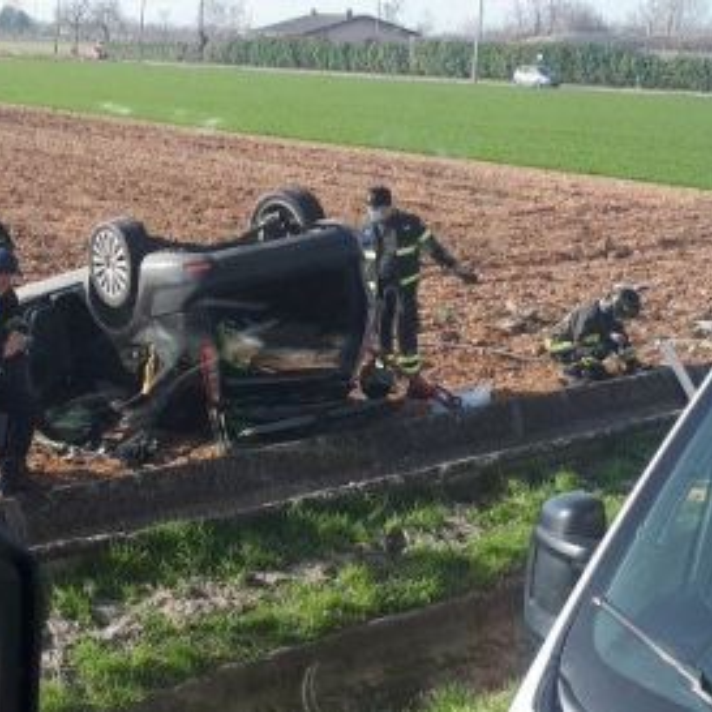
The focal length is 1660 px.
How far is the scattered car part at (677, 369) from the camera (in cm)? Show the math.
Endpoints: (661, 339), (692, 398)
Actual size: about 18.1 cm
Size in the image = sqrt((692 - 661)^2 + (398 - 339)^2) = 67 px
Depth = focal length * actual size / size in the image = 1660 * 18.1 / 67 = 448.4 cm
